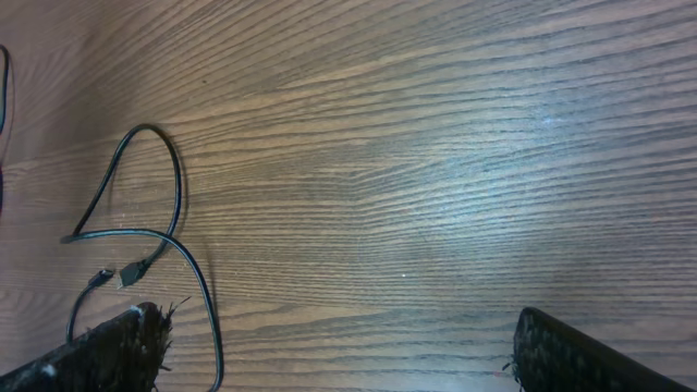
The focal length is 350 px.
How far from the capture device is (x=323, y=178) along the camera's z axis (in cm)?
24.8

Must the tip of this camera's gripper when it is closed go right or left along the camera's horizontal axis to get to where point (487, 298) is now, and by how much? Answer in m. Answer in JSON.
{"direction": "right", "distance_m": 0.080}

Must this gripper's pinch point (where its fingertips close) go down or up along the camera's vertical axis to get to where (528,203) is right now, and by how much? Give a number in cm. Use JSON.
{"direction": "up", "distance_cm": 3.0}

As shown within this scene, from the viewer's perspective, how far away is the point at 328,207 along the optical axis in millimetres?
246

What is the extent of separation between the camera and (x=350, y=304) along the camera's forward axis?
0.774 ft

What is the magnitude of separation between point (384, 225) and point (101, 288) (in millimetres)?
316

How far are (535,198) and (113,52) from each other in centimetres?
41.5

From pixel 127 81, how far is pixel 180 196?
0.146 m

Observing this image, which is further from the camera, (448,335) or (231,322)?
(231,322)

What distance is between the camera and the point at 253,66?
0.923 feet

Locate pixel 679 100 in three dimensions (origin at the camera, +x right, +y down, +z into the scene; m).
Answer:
(0.157, -0.044, 0.165)

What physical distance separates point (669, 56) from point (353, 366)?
0.243 m

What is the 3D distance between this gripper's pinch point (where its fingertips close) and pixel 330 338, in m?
0.160

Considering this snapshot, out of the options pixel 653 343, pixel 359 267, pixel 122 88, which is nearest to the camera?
pixel 653 343

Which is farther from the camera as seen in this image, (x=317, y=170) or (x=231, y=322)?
(x=231, y=322)

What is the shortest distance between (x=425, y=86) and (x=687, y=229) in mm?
148

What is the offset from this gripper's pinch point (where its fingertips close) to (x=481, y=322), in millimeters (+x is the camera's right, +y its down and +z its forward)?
(78, 38, 104)

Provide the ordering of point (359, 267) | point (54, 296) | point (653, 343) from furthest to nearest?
point (54, 296) > point (359, 267) > point (653, 343)

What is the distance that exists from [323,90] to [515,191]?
14.2 cm

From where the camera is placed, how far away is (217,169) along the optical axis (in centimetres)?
29.4

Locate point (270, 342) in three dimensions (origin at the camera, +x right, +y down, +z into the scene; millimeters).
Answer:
(-56, 111, 264)

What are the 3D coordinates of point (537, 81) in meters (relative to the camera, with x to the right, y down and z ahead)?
(0.105, -0.062, 0.191)

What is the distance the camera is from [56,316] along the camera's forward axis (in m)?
0.397

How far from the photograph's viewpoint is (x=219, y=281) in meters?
0.288

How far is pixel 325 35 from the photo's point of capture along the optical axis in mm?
253

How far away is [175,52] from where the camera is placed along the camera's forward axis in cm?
32.3

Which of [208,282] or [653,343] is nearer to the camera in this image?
[653,343]
